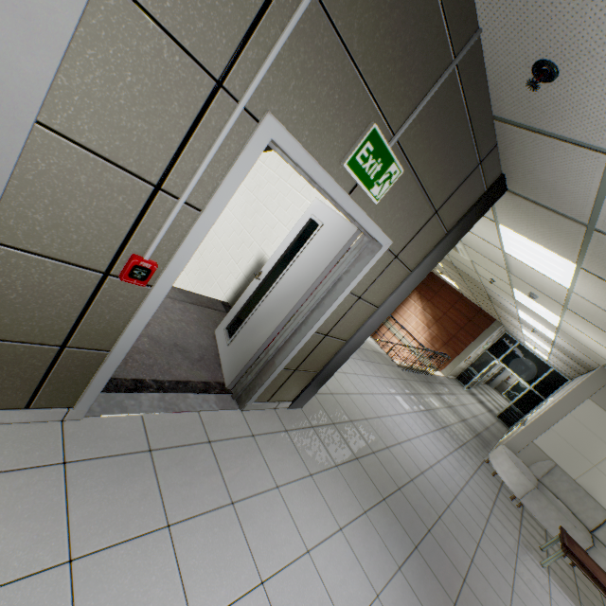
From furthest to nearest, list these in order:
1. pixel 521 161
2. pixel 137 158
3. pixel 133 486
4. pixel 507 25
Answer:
pixel 521 161
pixel 133 486
pixel 507 25
pixel 137 158

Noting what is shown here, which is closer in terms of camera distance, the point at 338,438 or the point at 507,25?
the point at 507,25

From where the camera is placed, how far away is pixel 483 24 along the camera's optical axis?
1651 mm

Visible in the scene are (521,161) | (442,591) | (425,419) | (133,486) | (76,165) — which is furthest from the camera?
(425,419)

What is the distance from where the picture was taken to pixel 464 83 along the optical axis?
1.89m

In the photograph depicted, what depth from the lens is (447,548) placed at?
3512 millimetres

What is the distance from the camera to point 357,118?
1.66 m

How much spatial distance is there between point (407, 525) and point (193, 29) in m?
4.42

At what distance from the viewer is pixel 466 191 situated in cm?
269

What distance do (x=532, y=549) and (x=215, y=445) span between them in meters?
5.99

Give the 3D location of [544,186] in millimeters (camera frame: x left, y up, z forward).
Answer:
(-1996, 965, 2500)

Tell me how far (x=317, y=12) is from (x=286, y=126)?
429 millimetres

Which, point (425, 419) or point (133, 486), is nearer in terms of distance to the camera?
point (133, 486)

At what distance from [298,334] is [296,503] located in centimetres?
144

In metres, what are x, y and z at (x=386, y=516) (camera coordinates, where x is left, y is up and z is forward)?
(-0.90, -2.29, 3.25)

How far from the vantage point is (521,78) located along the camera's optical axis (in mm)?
1773

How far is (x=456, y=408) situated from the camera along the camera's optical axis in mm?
9953

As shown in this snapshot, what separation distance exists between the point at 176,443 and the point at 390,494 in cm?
269

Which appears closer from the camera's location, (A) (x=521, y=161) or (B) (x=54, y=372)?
(B) (x=54, y=372)

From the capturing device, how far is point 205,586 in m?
1.72

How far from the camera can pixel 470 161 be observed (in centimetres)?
243

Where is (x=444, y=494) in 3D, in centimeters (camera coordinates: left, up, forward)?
(-212, -287, 454)

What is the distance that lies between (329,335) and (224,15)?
8.08 ft
